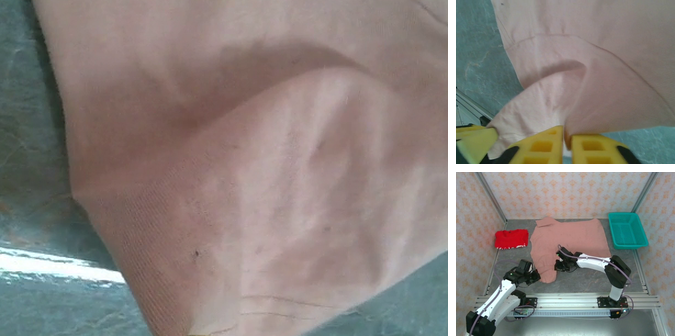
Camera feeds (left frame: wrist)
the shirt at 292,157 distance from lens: 6.9 inches
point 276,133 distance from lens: 6.6 inches
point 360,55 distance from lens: 7.5 inches
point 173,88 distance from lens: 5.8 inches
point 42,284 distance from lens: 5.4 inches
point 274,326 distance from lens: 8.0 inches
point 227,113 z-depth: 6.3 inches
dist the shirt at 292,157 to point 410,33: 3.3 inches
